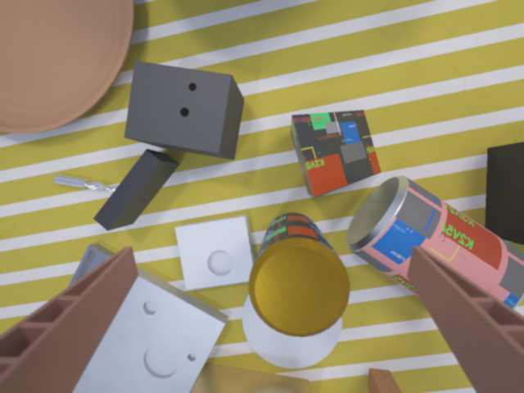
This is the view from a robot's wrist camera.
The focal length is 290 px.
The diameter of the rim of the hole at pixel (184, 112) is 0.7 centimeters.
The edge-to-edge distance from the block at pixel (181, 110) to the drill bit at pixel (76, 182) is 5.3 centimeters.
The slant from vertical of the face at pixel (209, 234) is 90 deg.
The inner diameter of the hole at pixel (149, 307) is 1.4 centimeters.
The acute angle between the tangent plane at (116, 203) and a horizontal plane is 0 deg.
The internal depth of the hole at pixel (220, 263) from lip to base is 0.7 centimeters.
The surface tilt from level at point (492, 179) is 90 deg.
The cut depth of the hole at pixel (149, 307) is 0.4 centimeters.
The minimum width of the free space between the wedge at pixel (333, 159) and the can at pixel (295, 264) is 2.0 centimeters.
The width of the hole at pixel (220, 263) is 2.5 centimeters.
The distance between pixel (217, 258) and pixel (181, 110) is 14.0 centimeters.
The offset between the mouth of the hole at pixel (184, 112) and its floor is 1.2 centimeters.
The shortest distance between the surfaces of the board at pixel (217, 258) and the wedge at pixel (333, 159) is 6.3 centimeters.
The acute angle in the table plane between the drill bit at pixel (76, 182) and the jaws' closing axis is 10 deg.
